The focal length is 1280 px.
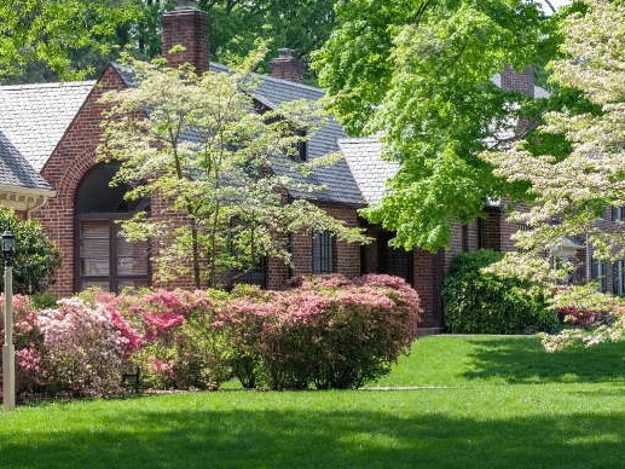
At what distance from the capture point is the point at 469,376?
74.9 ft

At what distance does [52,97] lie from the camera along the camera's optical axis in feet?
107

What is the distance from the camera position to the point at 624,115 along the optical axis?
16.2 m

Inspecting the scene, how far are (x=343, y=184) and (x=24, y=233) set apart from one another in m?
12.6

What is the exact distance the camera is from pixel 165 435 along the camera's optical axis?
39.7 feet

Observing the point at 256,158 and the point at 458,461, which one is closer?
the point at 458,461

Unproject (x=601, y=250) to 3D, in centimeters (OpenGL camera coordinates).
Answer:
(403, -23, -1768)

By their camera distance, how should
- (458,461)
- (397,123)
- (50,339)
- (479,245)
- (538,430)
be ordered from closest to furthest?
(458,461)
(538,430)
(50,339)
(397,123)
(479,245)

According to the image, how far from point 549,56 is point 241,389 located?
9452mm

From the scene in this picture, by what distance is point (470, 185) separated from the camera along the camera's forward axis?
23.2m

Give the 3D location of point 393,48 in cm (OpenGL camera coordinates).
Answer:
(156, 359, -2453)

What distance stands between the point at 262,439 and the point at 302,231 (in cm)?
1851

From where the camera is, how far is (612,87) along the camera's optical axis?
629 inches

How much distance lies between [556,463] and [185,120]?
1462cm

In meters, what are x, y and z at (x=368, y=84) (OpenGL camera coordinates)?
(1.12, 3.04, -25.64)

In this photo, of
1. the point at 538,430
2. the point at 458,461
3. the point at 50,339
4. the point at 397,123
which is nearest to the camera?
the point at 458,461

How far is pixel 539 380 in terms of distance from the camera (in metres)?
22.3

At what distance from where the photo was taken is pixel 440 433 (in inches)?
469

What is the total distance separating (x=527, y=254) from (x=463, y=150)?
234 inches

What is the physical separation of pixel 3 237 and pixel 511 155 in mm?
7343

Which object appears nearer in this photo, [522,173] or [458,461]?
[458,461]

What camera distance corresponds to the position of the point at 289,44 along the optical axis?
172ft

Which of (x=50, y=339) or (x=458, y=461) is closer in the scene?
(x=458, y=461)
